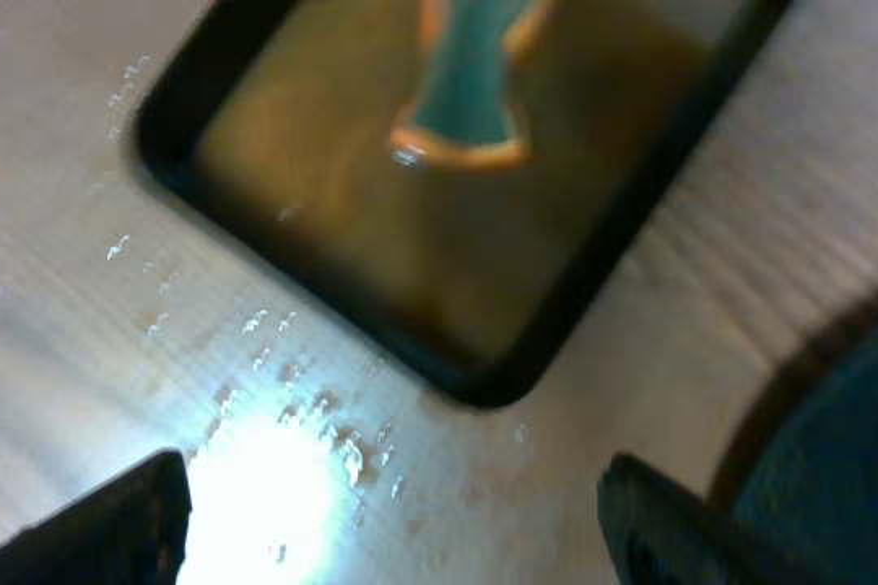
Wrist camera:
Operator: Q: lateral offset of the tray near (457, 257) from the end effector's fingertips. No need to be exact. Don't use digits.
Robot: Right three centimetres.
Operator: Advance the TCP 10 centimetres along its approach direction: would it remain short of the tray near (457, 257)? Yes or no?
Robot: Yes.
